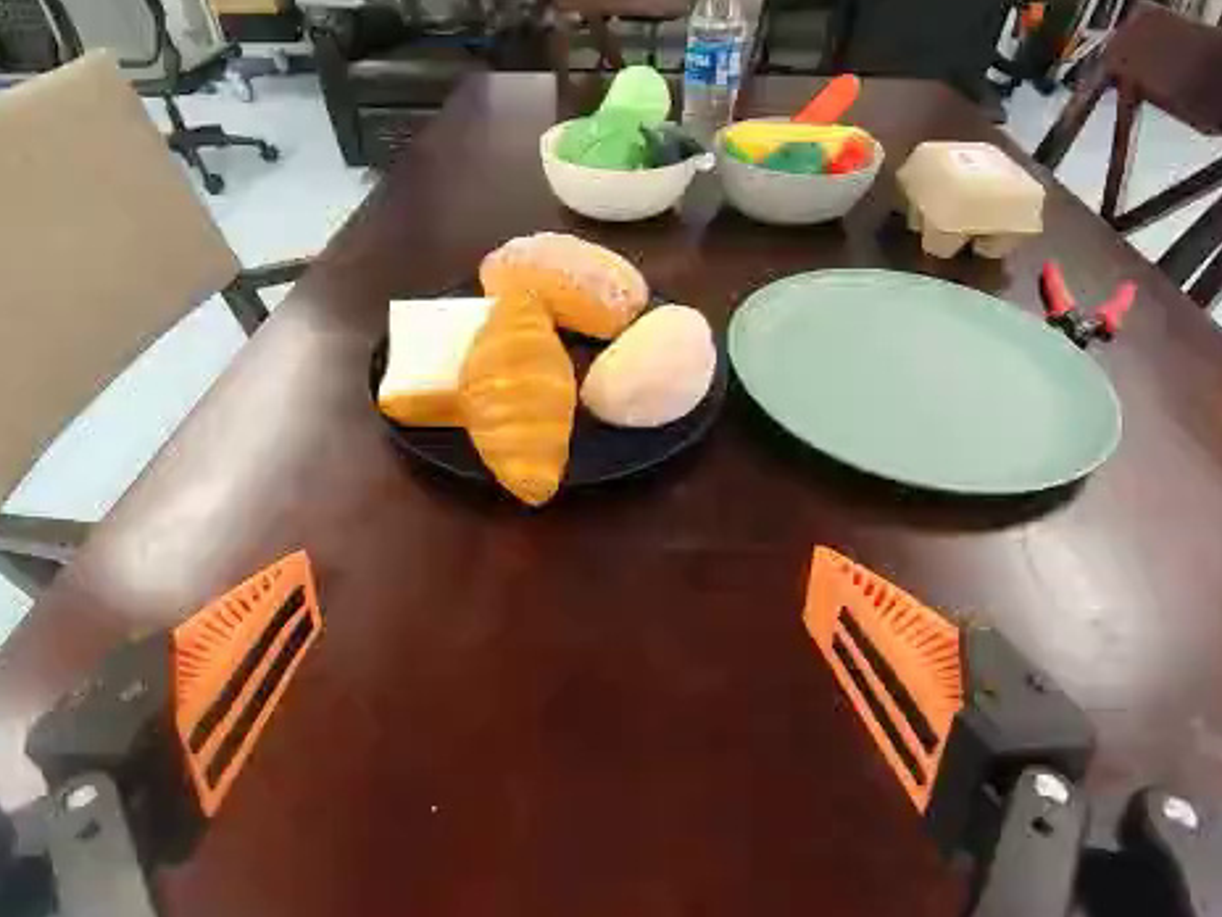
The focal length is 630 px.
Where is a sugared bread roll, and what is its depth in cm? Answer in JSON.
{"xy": [651, 378], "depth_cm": 39.5}
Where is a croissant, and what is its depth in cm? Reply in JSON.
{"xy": [517, 375], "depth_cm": 35.1}
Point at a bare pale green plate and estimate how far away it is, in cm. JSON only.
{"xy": [915, 378], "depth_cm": 45.6}
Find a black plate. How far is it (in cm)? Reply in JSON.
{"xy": [609, 454], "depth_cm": 39.2}
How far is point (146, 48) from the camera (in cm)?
219.7
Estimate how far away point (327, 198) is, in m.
2.534
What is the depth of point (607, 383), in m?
0.394
